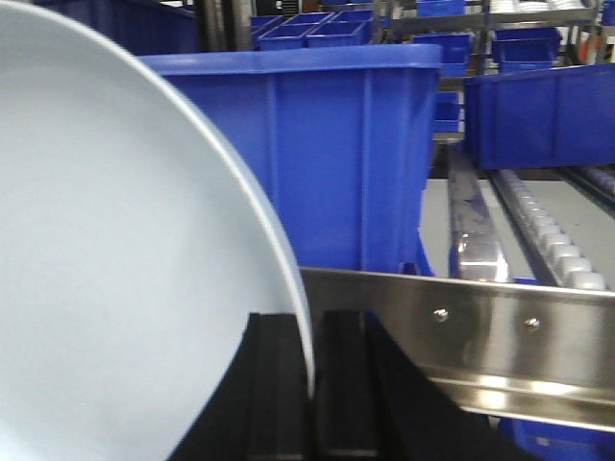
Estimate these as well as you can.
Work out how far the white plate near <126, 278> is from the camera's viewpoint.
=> about 14.2 centimeters
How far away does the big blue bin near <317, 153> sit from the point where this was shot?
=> about 31.1 centimeters
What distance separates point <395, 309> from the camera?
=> about 32.7 centimeters
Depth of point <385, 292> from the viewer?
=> about 32.4 centimeters
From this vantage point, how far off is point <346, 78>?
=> about 28.8 centimeters
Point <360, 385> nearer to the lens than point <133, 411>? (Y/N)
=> Y
